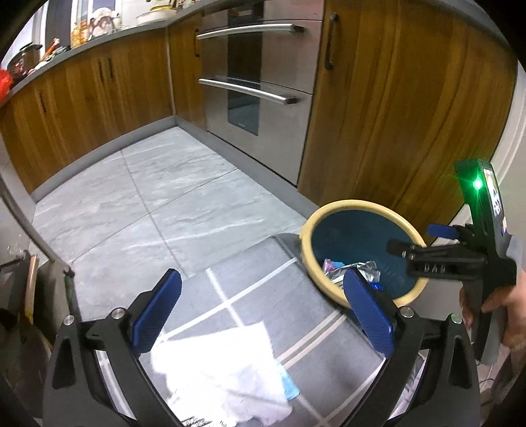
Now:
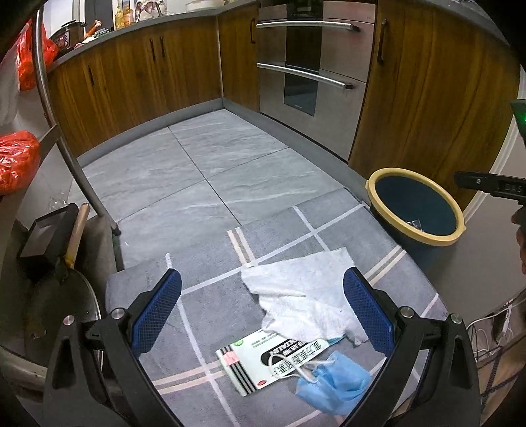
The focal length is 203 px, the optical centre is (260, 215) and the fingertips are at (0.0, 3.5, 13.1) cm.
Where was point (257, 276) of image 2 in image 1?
[164, 355]
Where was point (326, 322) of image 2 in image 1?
[228, 408]
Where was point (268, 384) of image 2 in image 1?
out of view
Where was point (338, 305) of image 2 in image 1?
[242, 391]
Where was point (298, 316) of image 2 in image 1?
[203, 397]
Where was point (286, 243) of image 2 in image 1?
[196, 316]
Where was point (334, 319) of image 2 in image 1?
[235, 407]
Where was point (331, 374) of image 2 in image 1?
out of view
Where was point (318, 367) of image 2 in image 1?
out of view
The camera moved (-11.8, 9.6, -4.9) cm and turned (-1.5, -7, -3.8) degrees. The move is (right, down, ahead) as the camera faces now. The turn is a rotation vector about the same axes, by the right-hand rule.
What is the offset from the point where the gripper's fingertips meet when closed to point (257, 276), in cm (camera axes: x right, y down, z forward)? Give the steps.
Same point in image 1: (164, 355)
Lens distortion: too large to triangulate
Estimated depth ≈ 28.9 cm
Right of the camera ≈ -0.5 cm
Down from the camera ≈ 8.9 cm
Offset = (right, down, depth) − fingertips = (-0.5, 8.9, 28.9) − (0.0, 3.5, 13.1) = (-0.5, 5.4, 15.8) cm
Is that point where the fingertips would close? no
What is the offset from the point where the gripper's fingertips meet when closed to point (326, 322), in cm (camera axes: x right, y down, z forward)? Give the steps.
Same point in image 1: (228, 408)
Lens distortion: too large to triangulate
Estimated depth ≈ 22.1 cm
Right of the camera ≈ 8.4 cm
Down from the camera ≈ 13.5 cm
Offset = (right, down, depth) − fingertips = (8.4, 13.5, 22.1) − (0.0, 3.5, 13.1) = (8.4, 10.0, 9.0) cm
Is that point where the fingertips would close? no
